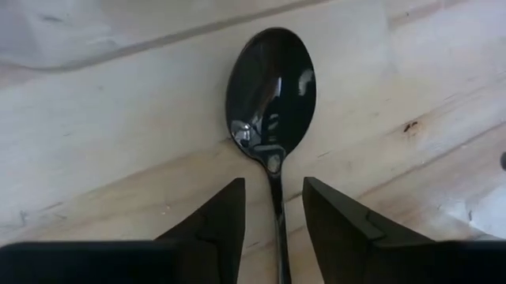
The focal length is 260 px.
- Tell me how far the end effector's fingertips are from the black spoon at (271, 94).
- Distance is 4.0cm.
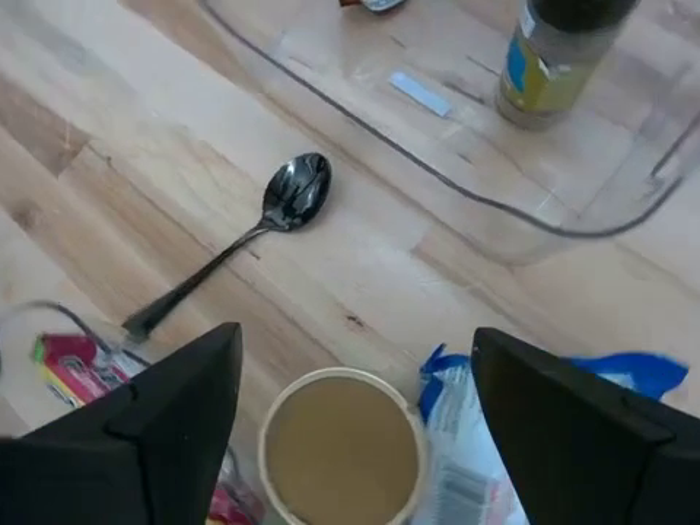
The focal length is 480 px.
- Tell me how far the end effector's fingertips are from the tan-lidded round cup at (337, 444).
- Distance is 7.0cm.
